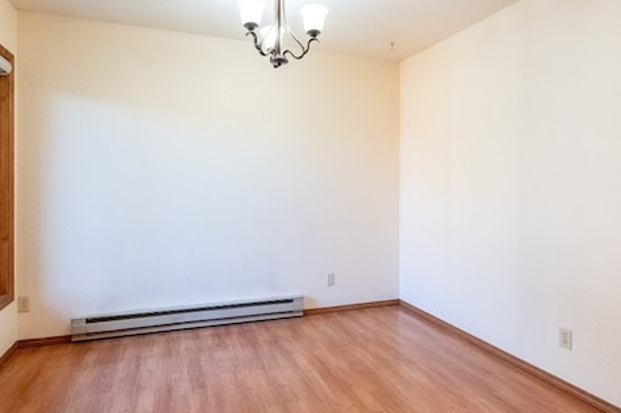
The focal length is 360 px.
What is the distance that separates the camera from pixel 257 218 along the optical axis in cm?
335

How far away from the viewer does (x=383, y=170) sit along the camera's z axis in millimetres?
3803

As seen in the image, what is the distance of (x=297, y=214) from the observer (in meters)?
3.49

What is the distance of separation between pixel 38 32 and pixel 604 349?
14.1 feet

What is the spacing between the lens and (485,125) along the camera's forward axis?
9.33 feet

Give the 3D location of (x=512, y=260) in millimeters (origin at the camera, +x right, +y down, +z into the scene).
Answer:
(1428, 373, 2691)

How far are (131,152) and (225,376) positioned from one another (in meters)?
1.86

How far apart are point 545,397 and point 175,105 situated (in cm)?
330

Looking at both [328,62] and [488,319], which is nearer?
[488,319]

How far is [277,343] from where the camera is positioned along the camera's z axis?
2.91m

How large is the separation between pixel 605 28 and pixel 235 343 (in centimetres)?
314

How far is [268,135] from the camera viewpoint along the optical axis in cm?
334

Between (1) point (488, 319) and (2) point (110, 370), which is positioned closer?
(2) point (110, 370)

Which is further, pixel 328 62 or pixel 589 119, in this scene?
pixel 328 62

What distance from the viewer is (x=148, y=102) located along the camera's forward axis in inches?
116

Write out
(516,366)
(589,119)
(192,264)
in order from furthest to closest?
(192,264) > (516,366) > (589,119)

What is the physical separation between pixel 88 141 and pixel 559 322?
356cm

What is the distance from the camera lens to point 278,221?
3.42 metres

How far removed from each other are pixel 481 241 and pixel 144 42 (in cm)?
317

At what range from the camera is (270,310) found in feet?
11.0

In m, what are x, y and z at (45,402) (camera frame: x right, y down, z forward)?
(-1.51, 1.11, 2.05)

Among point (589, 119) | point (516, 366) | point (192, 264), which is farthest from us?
point (192, 264)

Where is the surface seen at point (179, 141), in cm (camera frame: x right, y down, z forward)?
(-113, -56, 305)
